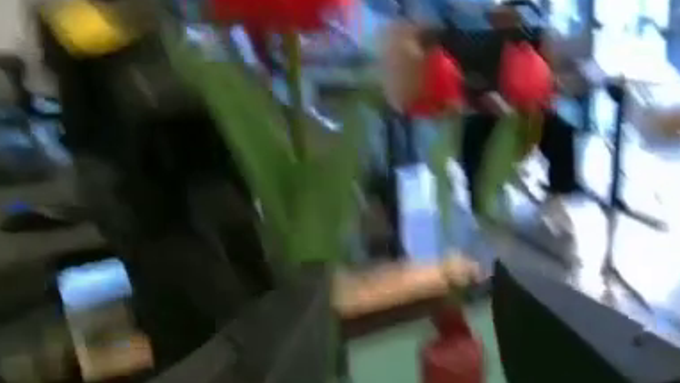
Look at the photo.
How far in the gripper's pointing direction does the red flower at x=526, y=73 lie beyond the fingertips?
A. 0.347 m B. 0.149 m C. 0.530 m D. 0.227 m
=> A.
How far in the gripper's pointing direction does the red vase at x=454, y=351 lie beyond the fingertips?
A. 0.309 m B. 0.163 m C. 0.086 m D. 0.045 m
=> A.
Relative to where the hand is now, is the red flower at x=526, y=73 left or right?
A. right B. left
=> A.
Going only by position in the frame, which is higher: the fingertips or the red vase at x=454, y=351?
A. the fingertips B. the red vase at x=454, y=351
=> A.
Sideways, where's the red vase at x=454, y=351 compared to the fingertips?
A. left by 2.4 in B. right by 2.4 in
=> B.
